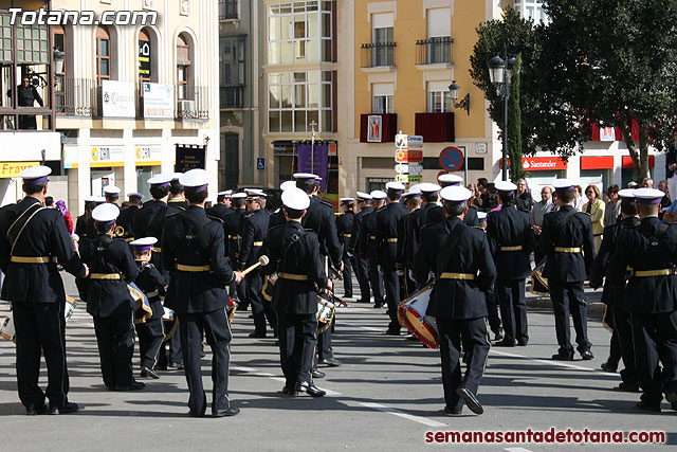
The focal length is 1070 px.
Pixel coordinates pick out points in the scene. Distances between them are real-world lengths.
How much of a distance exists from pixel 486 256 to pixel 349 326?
6.19 metres

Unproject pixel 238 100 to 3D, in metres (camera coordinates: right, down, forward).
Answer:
(-4.96, -6.24, 53.22)

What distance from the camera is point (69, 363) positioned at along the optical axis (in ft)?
40.4

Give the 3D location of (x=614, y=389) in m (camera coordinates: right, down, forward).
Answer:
(2.67, 1.58, 10.38)

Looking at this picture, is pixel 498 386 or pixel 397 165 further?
pixel 397 165

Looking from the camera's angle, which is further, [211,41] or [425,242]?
[211,41]

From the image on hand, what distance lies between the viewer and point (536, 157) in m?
45.6

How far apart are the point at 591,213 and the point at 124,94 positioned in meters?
21.6

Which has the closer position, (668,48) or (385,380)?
(385,380)

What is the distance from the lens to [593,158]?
1887 inches

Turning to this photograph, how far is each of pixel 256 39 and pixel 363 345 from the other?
1583 inches

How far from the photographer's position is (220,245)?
9258 millimetres

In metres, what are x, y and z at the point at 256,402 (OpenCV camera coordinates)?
(-0.75, 1.62, 9.87)

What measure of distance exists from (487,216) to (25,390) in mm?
6409

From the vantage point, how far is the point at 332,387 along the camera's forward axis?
10.6 m

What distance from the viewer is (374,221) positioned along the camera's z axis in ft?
53.4

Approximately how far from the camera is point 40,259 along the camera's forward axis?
9.26m

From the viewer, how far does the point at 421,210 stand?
1349 cm

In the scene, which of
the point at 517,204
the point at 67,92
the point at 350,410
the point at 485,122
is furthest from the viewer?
the point at 485,122

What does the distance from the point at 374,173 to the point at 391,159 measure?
1.11 m

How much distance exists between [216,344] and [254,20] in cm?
4433

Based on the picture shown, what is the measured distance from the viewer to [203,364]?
39.3ft

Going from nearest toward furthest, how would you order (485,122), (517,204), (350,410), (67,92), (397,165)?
(350,410), (517,204), (397,165), (67,92), (485,122)
